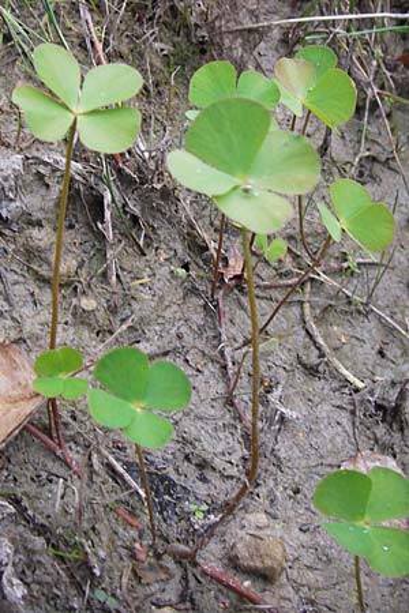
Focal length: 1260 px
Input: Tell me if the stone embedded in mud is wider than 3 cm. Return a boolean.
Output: False
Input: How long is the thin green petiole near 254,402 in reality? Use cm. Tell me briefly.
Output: It comes to about 8.1 cm.
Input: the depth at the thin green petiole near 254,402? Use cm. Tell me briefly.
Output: About 29.3 cm from the camera.
